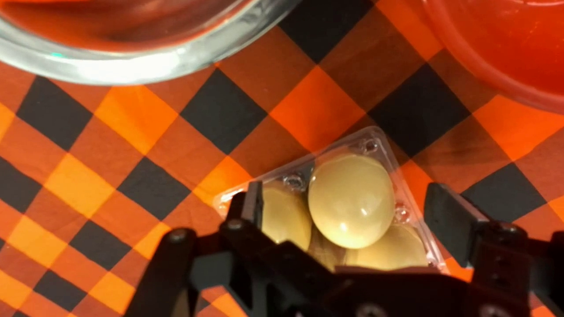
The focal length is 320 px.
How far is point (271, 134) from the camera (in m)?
0.201
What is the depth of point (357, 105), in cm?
18.6
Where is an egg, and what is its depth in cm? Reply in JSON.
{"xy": [351, 201], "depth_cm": 15.2}
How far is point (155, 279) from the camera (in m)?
0.090
